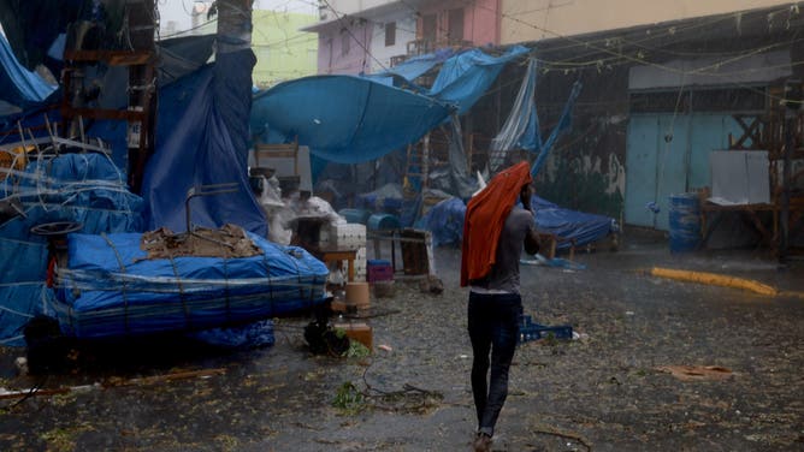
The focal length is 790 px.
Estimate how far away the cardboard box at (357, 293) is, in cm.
1021.1
